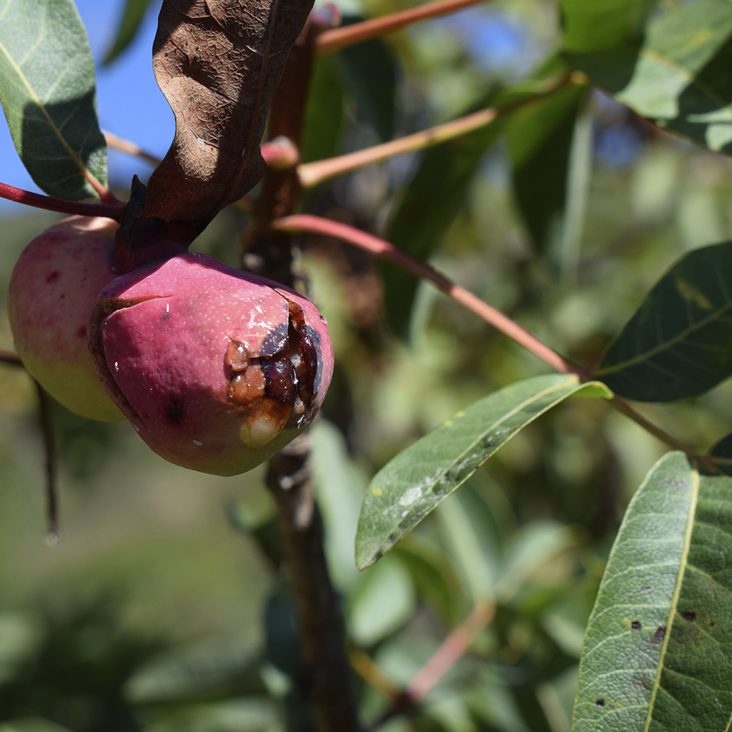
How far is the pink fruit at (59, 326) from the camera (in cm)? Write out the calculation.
Endpoints: (77, 215), (83, 417)
Physical span ≈ 2.5 cm
Apparent span = √((83 - 77)² + (417 - 215)²) = 202 px
Focal length ≈ 1730 px
Distance from the camera = focal length × physical span / apparent span = 1730 × 2.5 / 202 = 21.4 cm
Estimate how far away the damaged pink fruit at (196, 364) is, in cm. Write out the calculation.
Endpoints: (93, 362), (334, 362)
Physical span ≈ 2.8 cm
Apparent span = 334 - 93 = 241 px
Distance from the camera = focal length × physical span / apparent span = 1730 × 2.8 / 241 = 20.1 cm
